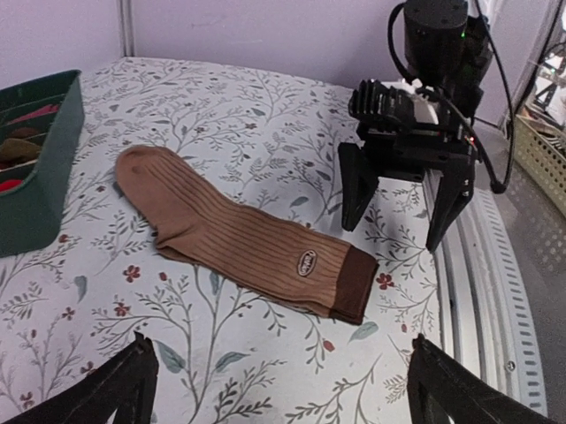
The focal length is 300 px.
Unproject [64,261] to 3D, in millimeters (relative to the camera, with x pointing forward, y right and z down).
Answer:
(231, -203, 50)

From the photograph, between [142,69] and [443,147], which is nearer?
[443,147]

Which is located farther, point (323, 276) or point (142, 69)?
point (142, 69)

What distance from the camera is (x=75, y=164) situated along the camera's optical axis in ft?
1.086

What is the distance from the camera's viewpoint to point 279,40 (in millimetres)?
630

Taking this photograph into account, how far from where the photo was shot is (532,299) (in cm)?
25.2

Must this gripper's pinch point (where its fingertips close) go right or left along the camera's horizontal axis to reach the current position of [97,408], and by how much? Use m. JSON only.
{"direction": "left", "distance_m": 0.048}

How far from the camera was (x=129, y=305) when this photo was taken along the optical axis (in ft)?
0.705

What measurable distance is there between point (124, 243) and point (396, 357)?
0.260 metres

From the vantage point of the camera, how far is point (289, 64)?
2.173 feet

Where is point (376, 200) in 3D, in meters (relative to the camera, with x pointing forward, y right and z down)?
(0.343, 0.113, -0.008)

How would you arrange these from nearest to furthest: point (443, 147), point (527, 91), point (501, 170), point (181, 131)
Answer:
point (443, 147)
point (181, 131)
point (501, 170)
point (527, 91)

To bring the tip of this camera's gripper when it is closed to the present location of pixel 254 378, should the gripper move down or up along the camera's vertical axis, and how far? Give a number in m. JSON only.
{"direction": "down", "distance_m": 0.069}

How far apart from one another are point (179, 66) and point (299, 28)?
0.284 metres

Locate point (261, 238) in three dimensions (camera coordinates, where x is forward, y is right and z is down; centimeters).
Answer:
(27.4, -1.7, 2.9)

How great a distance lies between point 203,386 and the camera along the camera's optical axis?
180 millimetres

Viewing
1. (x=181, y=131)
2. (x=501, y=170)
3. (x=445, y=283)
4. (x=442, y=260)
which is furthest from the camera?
(x=501, y=170)

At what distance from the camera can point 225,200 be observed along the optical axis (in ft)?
0.995

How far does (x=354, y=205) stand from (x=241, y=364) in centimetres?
16.8

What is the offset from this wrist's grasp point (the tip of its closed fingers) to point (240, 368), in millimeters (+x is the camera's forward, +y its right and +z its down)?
(100, -29, 63)

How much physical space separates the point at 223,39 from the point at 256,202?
1.788ft

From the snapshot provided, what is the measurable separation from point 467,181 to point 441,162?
2.9 centimetres

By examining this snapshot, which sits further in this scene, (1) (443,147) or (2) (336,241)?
(2) (336,241)

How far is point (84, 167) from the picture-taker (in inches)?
12.90

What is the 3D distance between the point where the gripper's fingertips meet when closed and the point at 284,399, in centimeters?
11.9

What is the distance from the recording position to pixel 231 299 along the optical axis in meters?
0.234

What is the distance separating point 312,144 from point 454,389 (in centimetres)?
38.1
